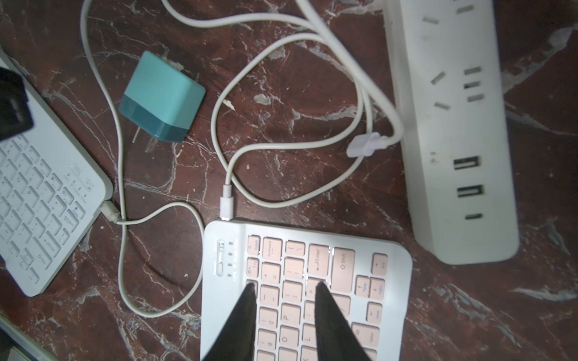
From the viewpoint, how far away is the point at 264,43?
0.14m

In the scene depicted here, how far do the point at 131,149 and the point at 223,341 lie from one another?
17.1cm

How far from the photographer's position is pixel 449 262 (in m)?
0.11

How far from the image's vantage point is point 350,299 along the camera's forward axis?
0.14 meters

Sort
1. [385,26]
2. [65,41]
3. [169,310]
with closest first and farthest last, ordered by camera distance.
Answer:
[385,26], [169,310], [65,41]

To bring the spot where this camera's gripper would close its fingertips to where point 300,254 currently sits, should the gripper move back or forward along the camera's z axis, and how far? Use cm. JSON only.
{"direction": "forward", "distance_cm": 5.1}

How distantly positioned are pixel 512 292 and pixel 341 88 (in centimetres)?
16.4

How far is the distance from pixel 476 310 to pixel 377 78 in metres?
0.16

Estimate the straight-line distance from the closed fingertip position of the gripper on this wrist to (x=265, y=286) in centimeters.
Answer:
6.7

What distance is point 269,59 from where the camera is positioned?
0.14 m

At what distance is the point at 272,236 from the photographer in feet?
0.49

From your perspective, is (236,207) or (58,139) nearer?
(236,207)

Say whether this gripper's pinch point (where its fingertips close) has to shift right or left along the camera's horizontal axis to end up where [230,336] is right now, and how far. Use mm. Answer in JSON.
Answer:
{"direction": "left", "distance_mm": 18}

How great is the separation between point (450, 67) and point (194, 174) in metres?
0.17

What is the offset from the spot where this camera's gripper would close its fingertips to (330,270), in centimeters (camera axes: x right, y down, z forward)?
(3.2, 1.1, 4.9)

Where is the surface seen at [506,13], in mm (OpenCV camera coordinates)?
(129, -89, 118)

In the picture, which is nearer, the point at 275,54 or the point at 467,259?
the point at 467,259

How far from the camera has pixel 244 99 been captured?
15.1 centimetres

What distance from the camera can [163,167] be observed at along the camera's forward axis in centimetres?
16.8

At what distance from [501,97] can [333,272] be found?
0.13 metres

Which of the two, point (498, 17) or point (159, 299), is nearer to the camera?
point (498, 17)

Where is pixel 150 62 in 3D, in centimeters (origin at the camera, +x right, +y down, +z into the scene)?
(-8.8, -7.2, 13.5)

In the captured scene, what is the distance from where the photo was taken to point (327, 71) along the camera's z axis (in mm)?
138

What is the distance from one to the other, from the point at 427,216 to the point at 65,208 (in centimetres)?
29.0

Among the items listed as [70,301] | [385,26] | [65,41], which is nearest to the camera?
[385,26]

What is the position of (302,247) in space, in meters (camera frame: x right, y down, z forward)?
(0.014, 0.047, 0.146)

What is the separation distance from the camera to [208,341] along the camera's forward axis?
0.557 feet
